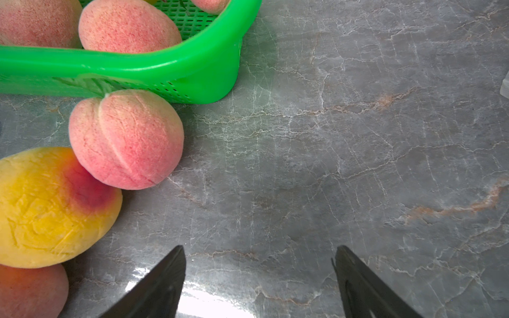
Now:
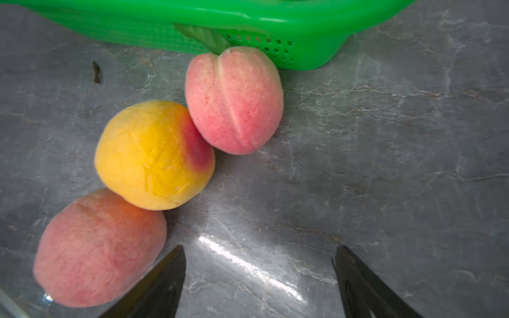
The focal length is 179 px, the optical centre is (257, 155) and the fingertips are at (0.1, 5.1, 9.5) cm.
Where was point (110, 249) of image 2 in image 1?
out of view
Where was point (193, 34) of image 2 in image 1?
[74, 83]
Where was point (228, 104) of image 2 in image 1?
[109, 143]
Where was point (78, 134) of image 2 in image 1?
out of view
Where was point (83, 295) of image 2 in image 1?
out of view
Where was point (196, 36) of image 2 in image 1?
[78, 84]
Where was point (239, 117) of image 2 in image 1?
[122, 153]
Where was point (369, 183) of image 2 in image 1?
[273, 195]
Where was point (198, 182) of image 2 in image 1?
[90, 225]
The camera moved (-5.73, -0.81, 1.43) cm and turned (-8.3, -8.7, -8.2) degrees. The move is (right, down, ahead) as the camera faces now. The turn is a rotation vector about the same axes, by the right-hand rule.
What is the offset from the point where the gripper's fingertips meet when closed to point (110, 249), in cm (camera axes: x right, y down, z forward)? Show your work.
Same point in image 1: out of view, so can't triangulate
Depth by eye ≈ 12.0 cm
Right of the camera ≈ -9.9 cm
Down from the camera ≈ 5.9 cm
Offset = (right, down, depth) - fingertips = (-9.9, 5.9, 12.0) - (0.1, 5.1, 9.5) = (-10.0, 0.8, 2.5) cm
Between the fingers? no
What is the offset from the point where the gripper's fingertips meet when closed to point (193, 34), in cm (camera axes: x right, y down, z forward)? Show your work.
Same point in image 1: (74, 83)
Lens distortion: small
Without the rotation = (74, 83) rotated by (8.3, 8.7, 8.2) degrees = (124, 40)
Disparity in x = 124 - 193 = -69 px
Pixels from centre = 124 - 257 = -133 px
Depth = (focal length × move right - pixels from centre × move ahead) / disparity = (179 × (-5.73) - (-133) × 1.43) / (-69) = (-1025.67 - (-190.19)) / (-69) = -835.48 / (-69) = 12.1 cm
Right of the camera ≈ -4.4 cm
Down from the camera ≈ -7.6 cm
Offset = (right, down, depth) - fingertips = (-4.4, -7.6, 12.1) - (0.1, 5.1, 9.5) = (-4.5, -12.7, 2.6) cm
Between the fingers? no
